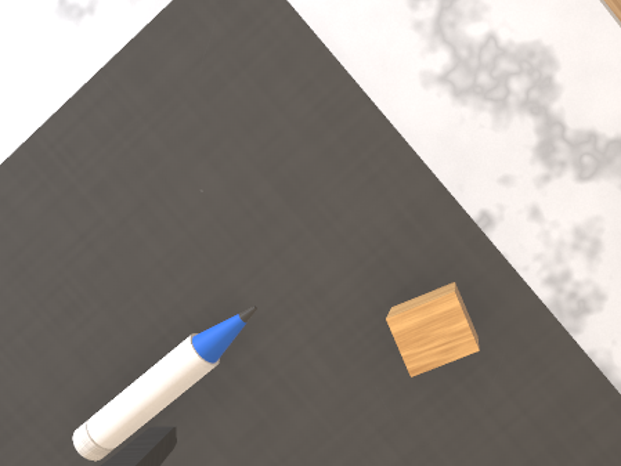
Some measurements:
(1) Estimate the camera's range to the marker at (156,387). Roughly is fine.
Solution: approx. 291 mm
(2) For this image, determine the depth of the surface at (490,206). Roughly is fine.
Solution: approx. 270 mm
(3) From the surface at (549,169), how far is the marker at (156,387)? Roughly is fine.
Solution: approx. 188 mm
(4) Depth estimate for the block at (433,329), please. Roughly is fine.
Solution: approx. 257 mm
